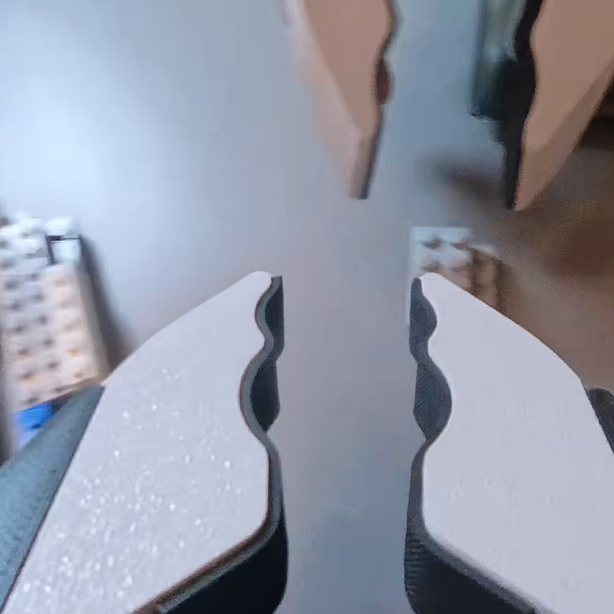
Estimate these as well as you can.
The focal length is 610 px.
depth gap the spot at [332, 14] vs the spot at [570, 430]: 57 millimeters.
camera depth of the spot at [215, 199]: 218 millimeters.
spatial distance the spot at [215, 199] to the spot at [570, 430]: 160 millimeters.
